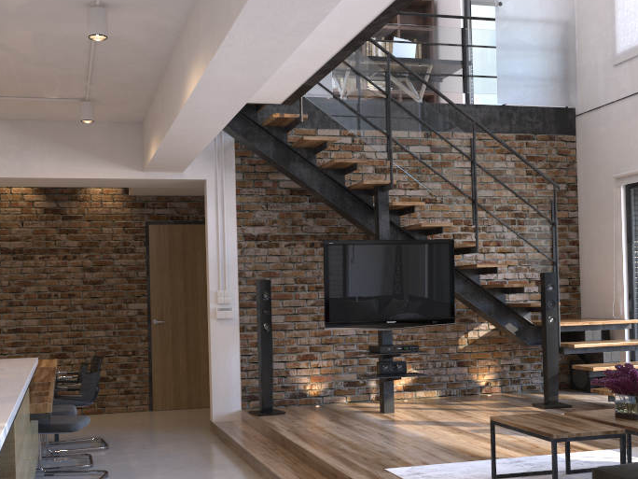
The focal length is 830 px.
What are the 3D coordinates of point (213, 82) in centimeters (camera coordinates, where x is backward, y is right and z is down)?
(-450, -57, -84)

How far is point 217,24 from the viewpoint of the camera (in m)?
3.90

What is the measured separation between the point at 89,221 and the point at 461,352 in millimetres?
4254

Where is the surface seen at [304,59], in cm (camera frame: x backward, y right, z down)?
(-572, -10, -122)

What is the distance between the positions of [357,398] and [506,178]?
98.3 inches

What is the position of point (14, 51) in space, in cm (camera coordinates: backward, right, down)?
(-529, -195, -120)

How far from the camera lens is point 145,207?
365 inches

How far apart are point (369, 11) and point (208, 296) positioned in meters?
3.66

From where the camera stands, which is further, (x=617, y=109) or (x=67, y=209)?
(x=67, y=209)

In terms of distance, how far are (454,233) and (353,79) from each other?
2.10 m

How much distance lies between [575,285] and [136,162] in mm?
4693

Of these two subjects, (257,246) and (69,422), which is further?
(257,246)

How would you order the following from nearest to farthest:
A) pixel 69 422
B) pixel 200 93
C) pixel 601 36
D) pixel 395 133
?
pixel 200 93 → pixel 69 422 → pixel 395 133 → pixel 601 36

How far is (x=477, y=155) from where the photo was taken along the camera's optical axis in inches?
294

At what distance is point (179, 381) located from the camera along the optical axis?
9.23 metres

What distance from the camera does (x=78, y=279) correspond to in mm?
8992

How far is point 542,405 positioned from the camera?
7.38 m

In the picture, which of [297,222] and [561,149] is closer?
[297,222]

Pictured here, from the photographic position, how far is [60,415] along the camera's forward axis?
6042 mm

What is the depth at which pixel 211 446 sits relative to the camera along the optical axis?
6871 mm

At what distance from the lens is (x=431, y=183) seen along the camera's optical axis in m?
7.32

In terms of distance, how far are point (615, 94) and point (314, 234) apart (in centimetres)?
325

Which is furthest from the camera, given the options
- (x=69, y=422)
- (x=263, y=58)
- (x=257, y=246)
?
(x=257, y=246)
